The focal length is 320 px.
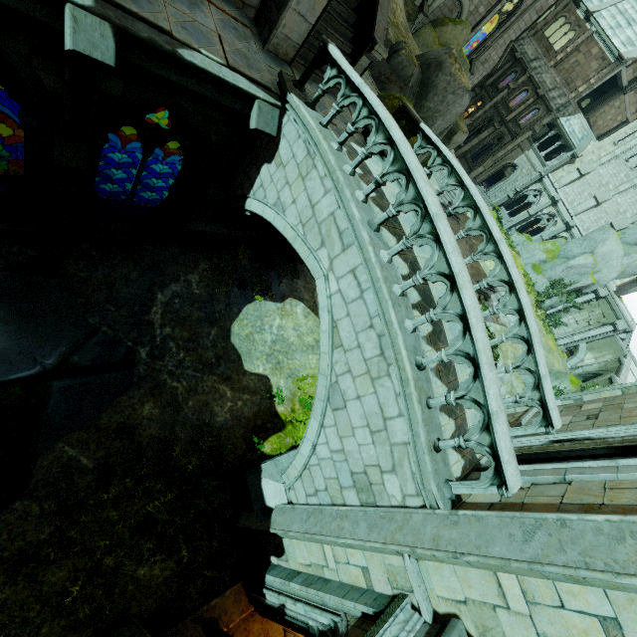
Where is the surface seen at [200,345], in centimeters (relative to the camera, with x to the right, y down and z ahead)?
(-386, 90, 1042)

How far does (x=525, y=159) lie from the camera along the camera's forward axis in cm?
3453

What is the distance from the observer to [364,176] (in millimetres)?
7656

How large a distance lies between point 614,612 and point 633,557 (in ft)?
3.12

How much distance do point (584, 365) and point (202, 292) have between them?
37838 millimetres

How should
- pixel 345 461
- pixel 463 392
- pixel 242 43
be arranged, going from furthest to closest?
pixel 242 43, pixel 345 461, pixel 463 392

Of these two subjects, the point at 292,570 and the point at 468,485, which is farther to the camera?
the point at 292,570

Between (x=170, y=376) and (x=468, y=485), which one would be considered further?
(x=170, y=376)

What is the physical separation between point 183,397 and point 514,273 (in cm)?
933

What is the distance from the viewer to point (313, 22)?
7.42m

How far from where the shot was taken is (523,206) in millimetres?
41062

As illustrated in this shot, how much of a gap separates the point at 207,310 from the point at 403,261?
22.7 ft

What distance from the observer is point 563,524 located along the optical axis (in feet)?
11.9

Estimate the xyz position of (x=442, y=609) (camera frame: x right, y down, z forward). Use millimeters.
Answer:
(1900, 4463, 4883)

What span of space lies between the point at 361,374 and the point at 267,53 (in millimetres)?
7989

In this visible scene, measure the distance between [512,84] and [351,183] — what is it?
1568 inches

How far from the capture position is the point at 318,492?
23.6ft

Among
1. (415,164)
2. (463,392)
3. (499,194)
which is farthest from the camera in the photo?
(499,194)

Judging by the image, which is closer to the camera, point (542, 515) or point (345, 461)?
point (542, 515)

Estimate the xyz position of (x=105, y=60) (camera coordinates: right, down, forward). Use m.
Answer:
(-3.36, -4.07, 5.02)

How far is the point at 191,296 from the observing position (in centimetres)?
1052

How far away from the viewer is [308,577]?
6.99 metres

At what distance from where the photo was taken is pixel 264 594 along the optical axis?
7.47m
